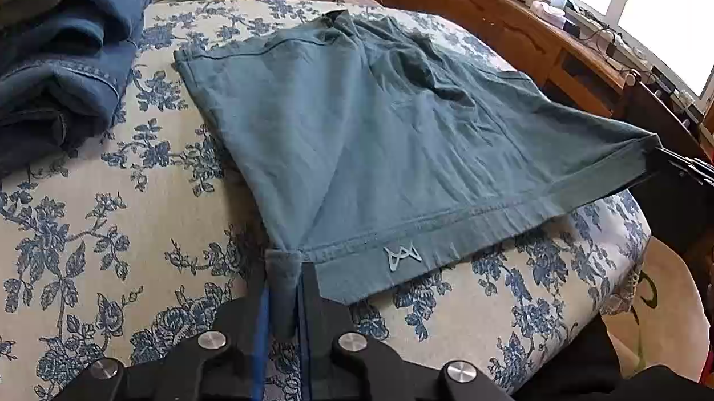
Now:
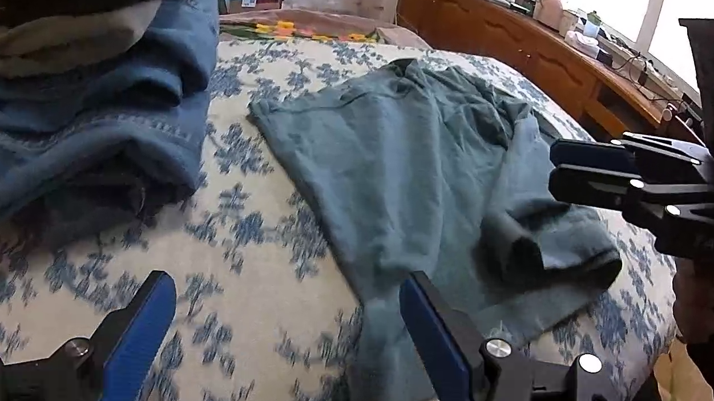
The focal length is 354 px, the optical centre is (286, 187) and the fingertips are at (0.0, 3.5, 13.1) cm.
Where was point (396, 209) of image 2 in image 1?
[300, 136]
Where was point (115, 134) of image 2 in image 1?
[39, 73]
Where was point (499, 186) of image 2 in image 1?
[419, 120]
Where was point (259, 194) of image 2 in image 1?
[171, 127]
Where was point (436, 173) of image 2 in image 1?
[349, 107]
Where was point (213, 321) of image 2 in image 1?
[113, 233]
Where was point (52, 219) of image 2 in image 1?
out of view
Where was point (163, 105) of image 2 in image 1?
[86, 50]
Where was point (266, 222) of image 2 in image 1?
[173, 149]
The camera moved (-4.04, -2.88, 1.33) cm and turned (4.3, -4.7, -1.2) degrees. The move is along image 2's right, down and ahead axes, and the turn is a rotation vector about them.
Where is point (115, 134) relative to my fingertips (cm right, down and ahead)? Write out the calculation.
In image 1: (39, 73)
Lens distortion: too large to triangulate
Depth ~ 15.7 cm
Right of the camera ~ -8.3 cm
Down from the camera ~ -2.6 cm
Offset = (right, down, depth) - fingertips = (-8.3, -2.6, 15.7) - (0.0, 3.5, 13.1) = (-8.3, -6.1, 2.6) cm
Would closing now pinch that exact spot? no
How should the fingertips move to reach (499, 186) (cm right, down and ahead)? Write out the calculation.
In image 1: (419, 120)
Lens distortion: too large to triangulate
Depth ~ 22.4 cm
Right of the camera ~ 15.6 cm
Down from the camera ~ -0.1 cm
Offset = (right, down, depth) - fingertips = (15.6, -0.1, 22.4) - (0.0, 3.5, 13.1) = (15.6, -3.6, 9.3) cm
Would closing now pinch that exact spot? no
